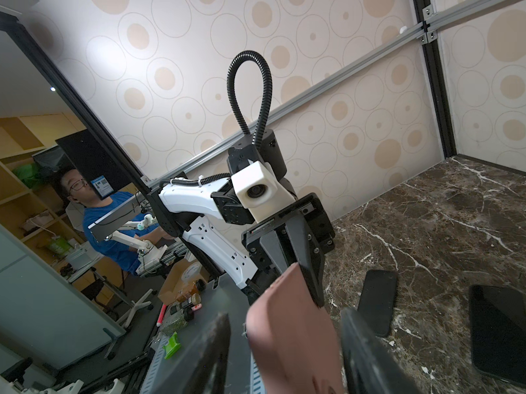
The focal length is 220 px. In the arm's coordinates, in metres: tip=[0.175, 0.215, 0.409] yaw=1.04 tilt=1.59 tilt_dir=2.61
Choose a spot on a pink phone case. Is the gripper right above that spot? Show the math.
Pink phone case: at (293, 339)
Going straight down, the gripper lands at: (283, 320)
Gap right in the picture ~ -0.001 m
Gap up in the picture ~ 0.000 m
Picture right, in the arm's axes = (cos(yaw), sin(yaw)) = (cos(1.04), sin(1.04)) = (0.506, 0.862)
Picture up, in the arm's axes = (-sin(yaw), cos(yaw)) = (-0.862, 0.506)
Move = gap right * picture right + gap up * picture up = -0.001 * (0.506, 0.862) + 0.000 * (-0.862, 0.506) = (-0.001, -0.001) m
New position = tip + move = (0.175, 0.215) + (-0.001, -0.001) = (0.174, 0.214) m
Distance to move = sqrt((-0.001)**2 + (-0.001)**2) = 0.001 m
Lined up (within 0.02 m)? 0.001 < 0.02, so yes
